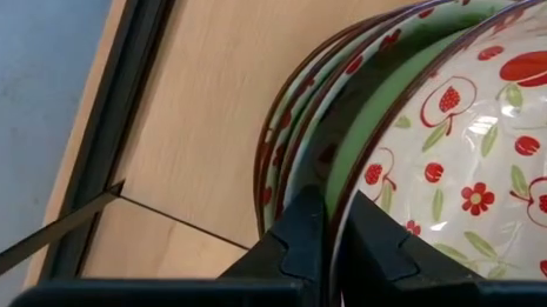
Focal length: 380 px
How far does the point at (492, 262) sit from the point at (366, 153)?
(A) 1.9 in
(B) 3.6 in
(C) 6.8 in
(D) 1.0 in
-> B
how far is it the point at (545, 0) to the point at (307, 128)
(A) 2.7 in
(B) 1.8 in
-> A
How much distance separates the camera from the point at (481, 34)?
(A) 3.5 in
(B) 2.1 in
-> A
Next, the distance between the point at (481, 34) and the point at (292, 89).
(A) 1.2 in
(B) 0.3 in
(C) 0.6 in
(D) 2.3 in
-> D
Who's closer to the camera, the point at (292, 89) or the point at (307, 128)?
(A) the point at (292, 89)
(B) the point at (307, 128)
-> B
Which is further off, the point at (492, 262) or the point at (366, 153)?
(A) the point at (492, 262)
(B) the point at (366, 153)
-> A
